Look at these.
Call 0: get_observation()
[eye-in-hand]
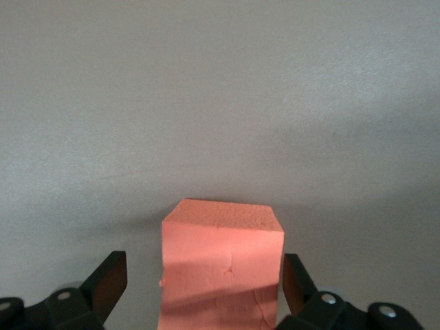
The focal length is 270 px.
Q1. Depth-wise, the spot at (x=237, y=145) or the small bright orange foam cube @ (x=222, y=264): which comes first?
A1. the small bright orange foam cube @ (x=222, y=264)

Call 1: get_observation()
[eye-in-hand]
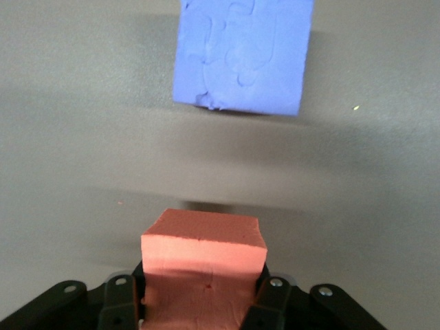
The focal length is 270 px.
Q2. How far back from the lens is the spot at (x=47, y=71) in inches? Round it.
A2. roughly 7 inches

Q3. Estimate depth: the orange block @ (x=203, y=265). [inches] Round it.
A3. roughly 5 inches

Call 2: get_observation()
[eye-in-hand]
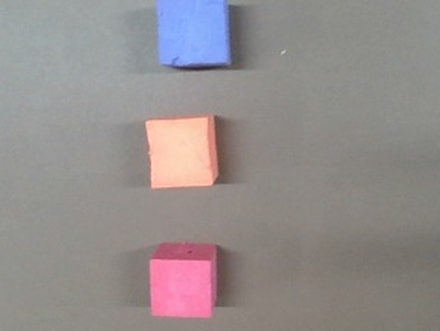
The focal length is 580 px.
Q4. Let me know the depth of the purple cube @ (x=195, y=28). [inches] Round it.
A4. roughly 21 inches

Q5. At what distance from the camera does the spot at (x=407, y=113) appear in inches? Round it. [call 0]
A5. roughly 7 inches

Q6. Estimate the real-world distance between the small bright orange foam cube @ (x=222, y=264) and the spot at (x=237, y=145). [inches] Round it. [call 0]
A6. roughly 3 inches

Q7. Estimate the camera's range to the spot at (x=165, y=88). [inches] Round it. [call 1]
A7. roughly 7 inches

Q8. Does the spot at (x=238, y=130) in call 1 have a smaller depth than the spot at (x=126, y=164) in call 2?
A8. yep

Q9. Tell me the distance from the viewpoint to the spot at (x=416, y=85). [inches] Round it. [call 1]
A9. roughly 7 inches

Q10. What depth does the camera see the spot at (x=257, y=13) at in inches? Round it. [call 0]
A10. roughly 7 inches

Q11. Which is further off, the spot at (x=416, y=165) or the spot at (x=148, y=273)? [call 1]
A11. the spot at (x=416, y=165)

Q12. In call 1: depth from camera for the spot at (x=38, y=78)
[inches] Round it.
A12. roughly 7 inches

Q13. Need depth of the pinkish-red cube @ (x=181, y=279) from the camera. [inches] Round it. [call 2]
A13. roughly 22 inches

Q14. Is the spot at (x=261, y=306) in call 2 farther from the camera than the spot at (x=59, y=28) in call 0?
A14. yep

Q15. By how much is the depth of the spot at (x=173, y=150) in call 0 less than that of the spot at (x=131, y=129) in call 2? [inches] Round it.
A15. 17 inches

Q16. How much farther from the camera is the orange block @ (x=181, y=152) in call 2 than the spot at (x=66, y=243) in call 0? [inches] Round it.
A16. 14 inches

